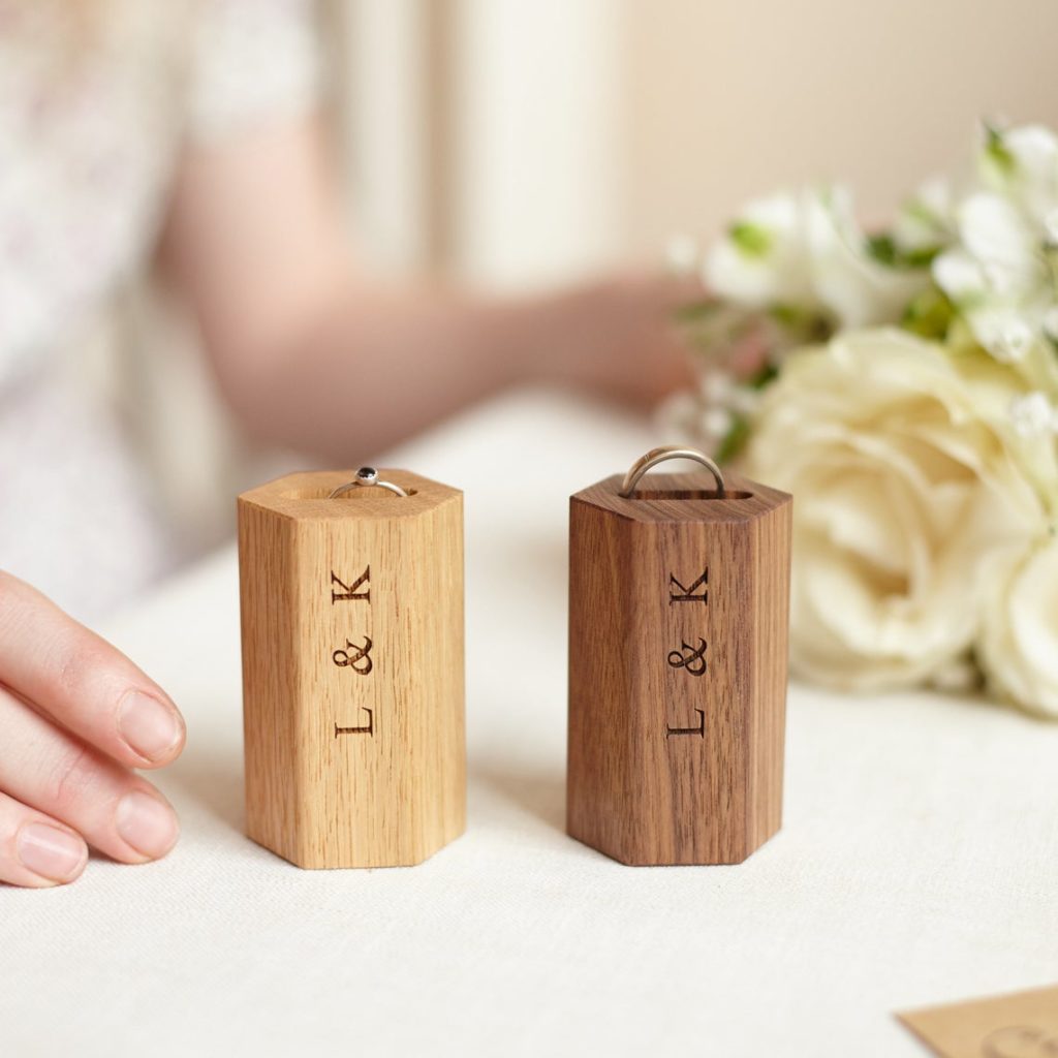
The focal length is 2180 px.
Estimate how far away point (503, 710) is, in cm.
49.2
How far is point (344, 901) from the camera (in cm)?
41.3
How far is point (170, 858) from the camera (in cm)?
42.6
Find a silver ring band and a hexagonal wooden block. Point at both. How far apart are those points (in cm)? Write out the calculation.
Silver ring band: at (662, 457), depth ≈ 41.8 cm
Hexagonal wooden block: at (352, 670), depth ≈ 41.6 cm
Gap in the image plane ≈ 7.2 cm
Depth gap = 41.8 − 41.6 = 0.2 cm
Straight-line distance = √(gap in the image plane² + depth gap²) = √(7.2² + 0.2²) = 7.2 cm
